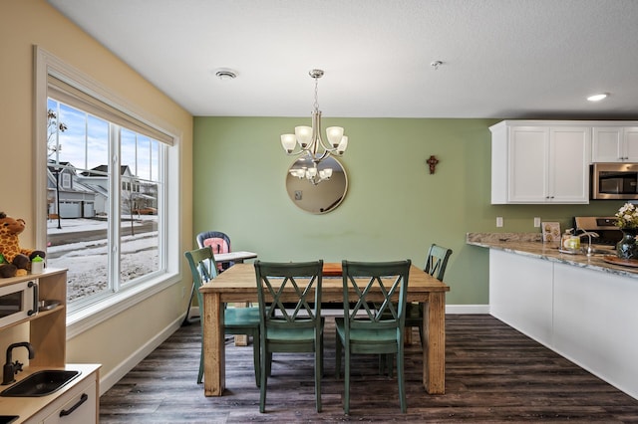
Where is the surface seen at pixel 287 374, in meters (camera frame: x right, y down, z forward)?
(-0.25, 1.29, 2.66)

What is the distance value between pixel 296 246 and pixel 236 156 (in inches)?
52.2

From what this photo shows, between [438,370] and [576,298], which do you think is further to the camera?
[576,298]

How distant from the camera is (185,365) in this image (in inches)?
111

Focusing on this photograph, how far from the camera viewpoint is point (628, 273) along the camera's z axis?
88.7 inches

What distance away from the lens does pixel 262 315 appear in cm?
219

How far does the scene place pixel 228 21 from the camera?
6.74 ft

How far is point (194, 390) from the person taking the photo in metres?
2.43

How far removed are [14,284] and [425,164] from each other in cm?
392

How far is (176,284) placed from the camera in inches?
145

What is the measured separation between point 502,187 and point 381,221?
1.47 meters

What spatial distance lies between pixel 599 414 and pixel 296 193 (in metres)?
3.26

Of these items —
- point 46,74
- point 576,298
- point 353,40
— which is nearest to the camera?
point 46,74

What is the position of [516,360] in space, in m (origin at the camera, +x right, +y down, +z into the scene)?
(1.72, 1.30, 2.93)

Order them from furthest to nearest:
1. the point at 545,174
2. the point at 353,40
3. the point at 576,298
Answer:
the point at 545,174 > the point at 576,298 > the point at 353,40

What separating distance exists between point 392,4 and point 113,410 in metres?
3.04

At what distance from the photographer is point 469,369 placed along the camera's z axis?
9.01 feet

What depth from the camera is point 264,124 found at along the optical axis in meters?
4.13

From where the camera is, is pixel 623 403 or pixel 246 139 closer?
pixel 623 403

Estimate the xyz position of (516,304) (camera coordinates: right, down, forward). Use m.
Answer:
(2.19, 1.02, 3.73)

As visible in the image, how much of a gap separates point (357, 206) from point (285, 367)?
82.4 inches

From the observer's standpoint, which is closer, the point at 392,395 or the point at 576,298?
the point at 392,395

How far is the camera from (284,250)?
417 centimetres
